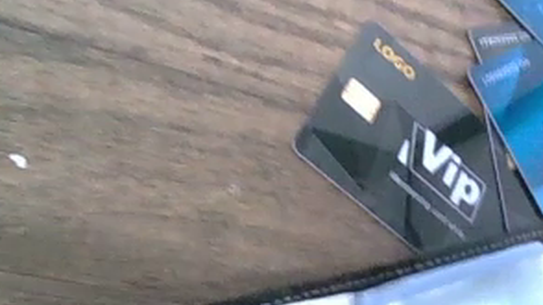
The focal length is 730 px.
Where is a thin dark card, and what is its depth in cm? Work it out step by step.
Position in the image: (386, 134)
Edges: (331, 84), (502, 224)
Size in pixels = √((502 - 331)² + (224 - 84)²) = 221 px
Real size ≈ 6.7 cm
Depth = focal length × real size / size in pixels = 730 × 6.7 / 221 = 22.1 cm
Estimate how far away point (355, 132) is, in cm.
19.6
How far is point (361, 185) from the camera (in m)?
0.192
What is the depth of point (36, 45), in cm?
15.4
